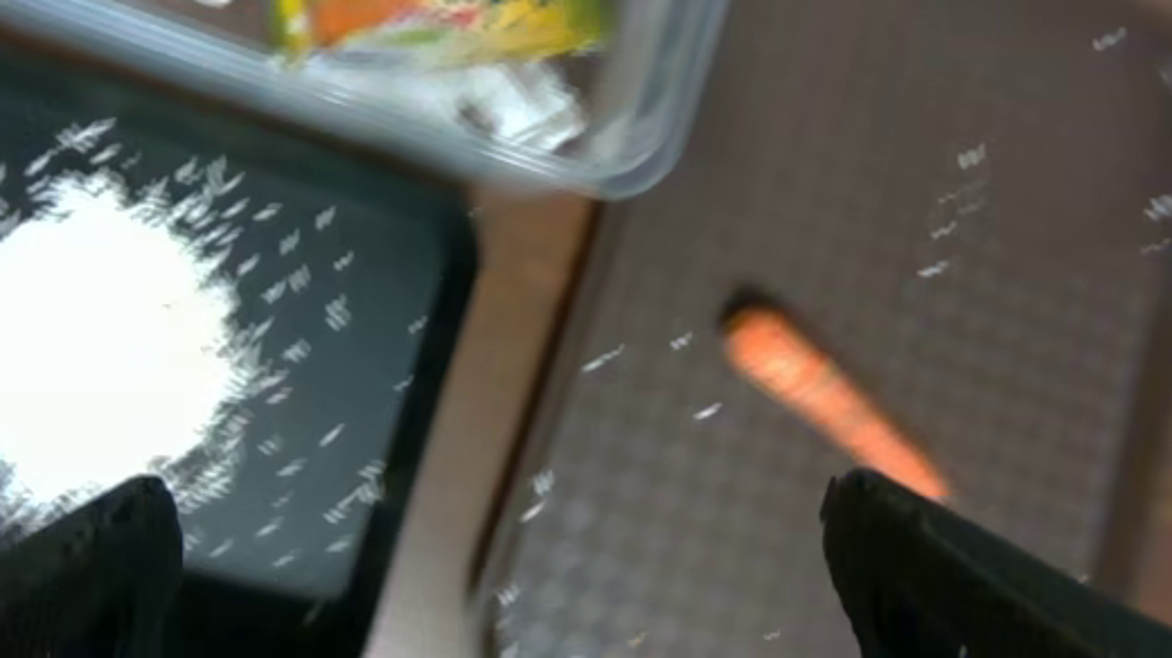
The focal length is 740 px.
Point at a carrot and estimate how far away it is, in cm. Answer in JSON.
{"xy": [774, 354], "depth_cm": 31.6}
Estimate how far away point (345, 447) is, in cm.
29.3
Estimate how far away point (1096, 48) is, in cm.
36.9
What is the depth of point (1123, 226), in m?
0.366
